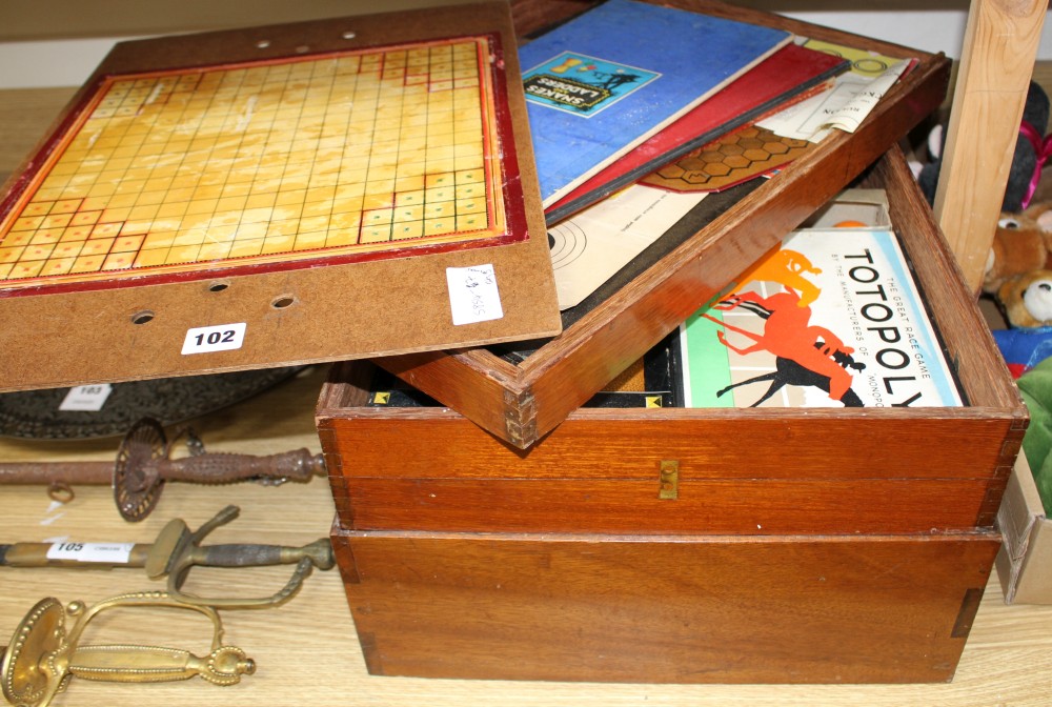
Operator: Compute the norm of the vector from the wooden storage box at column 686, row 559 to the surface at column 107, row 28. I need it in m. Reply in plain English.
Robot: Around 0.84 meters.
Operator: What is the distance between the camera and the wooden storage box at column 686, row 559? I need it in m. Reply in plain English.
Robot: About 1.04 meters.
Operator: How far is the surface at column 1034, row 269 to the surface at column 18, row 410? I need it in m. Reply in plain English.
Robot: ~0.92 meters
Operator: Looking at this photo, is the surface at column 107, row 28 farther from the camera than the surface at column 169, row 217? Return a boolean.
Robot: true
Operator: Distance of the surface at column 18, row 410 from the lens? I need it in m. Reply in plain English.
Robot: That's 1.34 meters.
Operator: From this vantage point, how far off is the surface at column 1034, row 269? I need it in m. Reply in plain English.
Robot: It's about 1.32 meters away.
